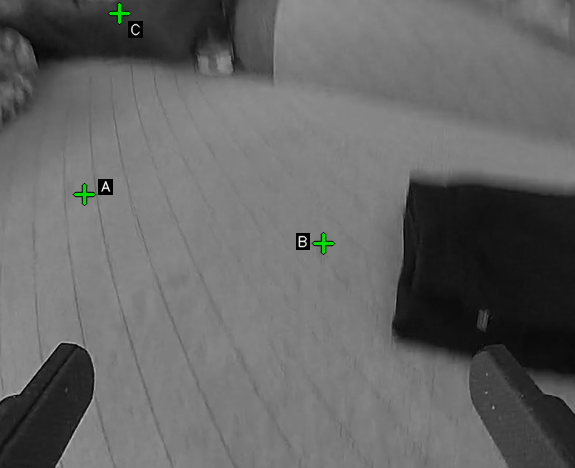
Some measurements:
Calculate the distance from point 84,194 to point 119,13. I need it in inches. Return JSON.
{"answer_in": 15.5}
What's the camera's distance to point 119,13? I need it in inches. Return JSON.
{"answer_in": 25.6}
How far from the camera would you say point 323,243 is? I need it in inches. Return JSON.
{"answer_in": 15.9}
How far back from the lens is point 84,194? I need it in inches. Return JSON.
{"answer_in": 17.5}
